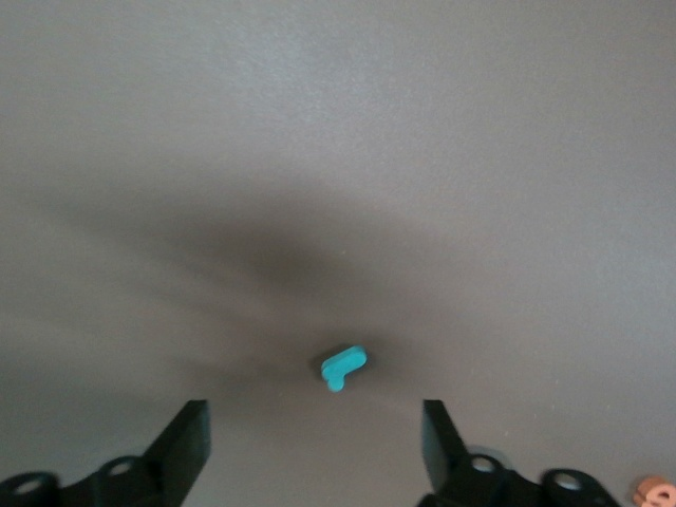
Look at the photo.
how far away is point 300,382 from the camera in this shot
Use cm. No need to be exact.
23 centimetres
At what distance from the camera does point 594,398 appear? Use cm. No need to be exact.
26 centimetres
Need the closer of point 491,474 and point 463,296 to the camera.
point 491,474
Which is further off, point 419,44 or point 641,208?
point 641,208
